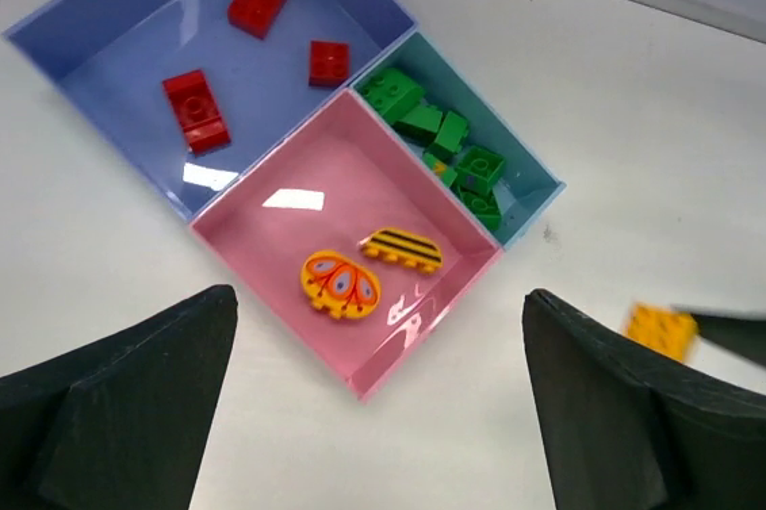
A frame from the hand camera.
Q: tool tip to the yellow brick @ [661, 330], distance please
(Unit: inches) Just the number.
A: 7.6
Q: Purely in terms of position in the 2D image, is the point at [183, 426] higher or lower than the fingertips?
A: lower
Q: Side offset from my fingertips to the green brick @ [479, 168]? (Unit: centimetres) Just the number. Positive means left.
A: -7.5
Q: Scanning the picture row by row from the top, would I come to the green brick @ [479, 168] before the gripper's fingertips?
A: yes
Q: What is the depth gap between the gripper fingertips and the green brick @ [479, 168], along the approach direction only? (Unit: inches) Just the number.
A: 9.6
